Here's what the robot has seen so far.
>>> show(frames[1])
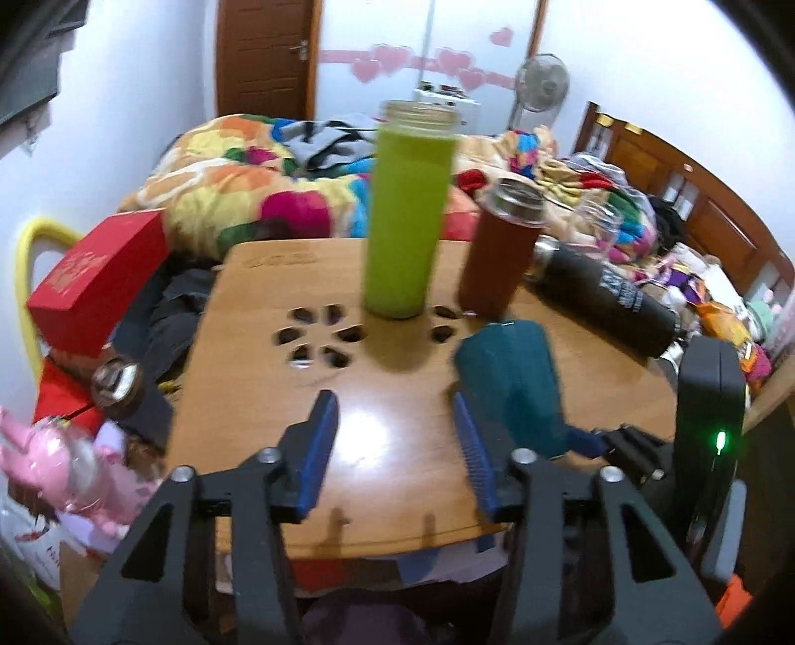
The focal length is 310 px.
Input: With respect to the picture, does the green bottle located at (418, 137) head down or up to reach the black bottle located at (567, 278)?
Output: down
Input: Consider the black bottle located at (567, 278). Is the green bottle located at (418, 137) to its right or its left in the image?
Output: left
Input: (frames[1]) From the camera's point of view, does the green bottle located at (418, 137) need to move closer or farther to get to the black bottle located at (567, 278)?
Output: farther
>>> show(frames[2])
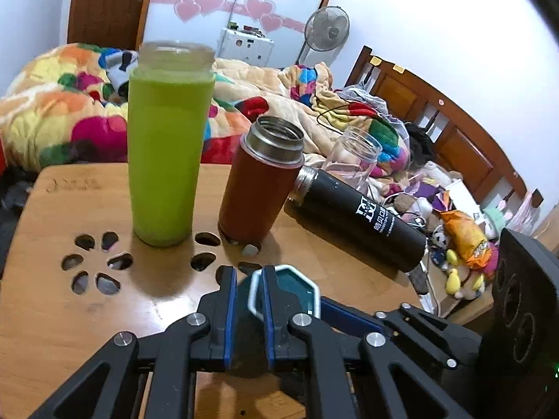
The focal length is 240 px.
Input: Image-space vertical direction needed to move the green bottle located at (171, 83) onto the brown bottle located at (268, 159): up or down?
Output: down
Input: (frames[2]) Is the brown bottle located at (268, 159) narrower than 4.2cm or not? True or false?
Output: false
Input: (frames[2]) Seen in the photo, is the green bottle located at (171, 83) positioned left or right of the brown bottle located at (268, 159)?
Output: left
